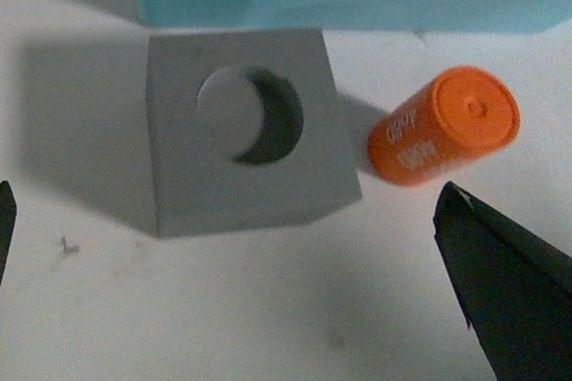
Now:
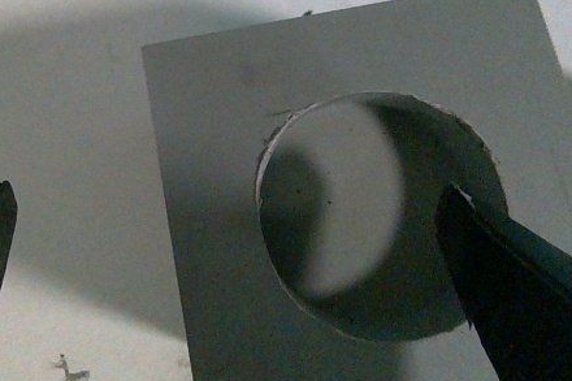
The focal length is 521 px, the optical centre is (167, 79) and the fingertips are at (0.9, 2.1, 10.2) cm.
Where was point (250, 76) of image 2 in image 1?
[198, 53]
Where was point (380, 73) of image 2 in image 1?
[256, 59]
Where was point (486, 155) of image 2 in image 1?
[296, 95]
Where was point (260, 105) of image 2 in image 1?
[202, 66]
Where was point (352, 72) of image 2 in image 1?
[244, 56]
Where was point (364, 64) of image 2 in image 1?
[249, 53]
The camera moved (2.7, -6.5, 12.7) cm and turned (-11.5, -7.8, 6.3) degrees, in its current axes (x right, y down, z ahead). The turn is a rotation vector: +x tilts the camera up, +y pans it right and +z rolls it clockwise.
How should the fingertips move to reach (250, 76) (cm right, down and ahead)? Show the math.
In image 1: (198, 53)
Lens distortion: small
Without the rotation = (198, 53) rotated by (11.5, 7.8, -6.3) degrees = (263, -63)
Parallax in y = -63 - 76 = -139 px
Pixels from centre = -63 - 79 = -142 px
Depth = (focal length * move down - pixels from centre * move ahead) / parallax = (521 * (-6.5) - (-142) * 12.7) / (-139) = (-3386.5 - (-1803.4)) / (-139) = -1583.1 / (-139) = 11.4 cm
Right of the camera = (x - centre x) * depth / focal length = (250 - 167) * 11.4 / 521 = 1.8 cm
Down from the camera = (y - centre y) * depth / focal length = (76 - 79) * 11.4 / 521 = -0.1 cm
From the fingertips = (right, down, depth) - fingertips = (1.8, -0.1, 11.4) - (0.9, 2.1, 10.2) = (0.9, -2.2, 1.2) cm
If I closed now, would that point be between the fingertips? no
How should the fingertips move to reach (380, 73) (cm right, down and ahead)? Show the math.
In image 1: (256, 59)
Lens distortion: small
Without the rotation = (256, 59) rotated by (11.5, 7.8, -6.3) degrees = (326, -65)
Parallax in y = -65 - 73 = -138 px
Pixels from centre = -65 - 79 = -144 px
Depth = (focal length * move down - pixels from centre * move ahead) / parallax = (521 * (-6.5) - (-144) * 12.7) / (-138) = (-3386.5 - (-1828.8)) / (-138) = -1557.7 / (-138) = 11.3 cm
Right of the camera = (x - centre x) * depth / focal length = (380 - 167) * 11.3 / 521 = 4.6 cm
Down from the camera = (y - centre y) * depth / focal length = (73 - 79) * 11.3 / 521 = -0.1 cm
From the fingertips = (right, down, depth) - fingertips = (4.6, -0.1, 11.3) - (0.9, 2.1, 10.2) = (3.7, -2.2, 1.1) cm
If I closed now, would that point be between the fingertips? no
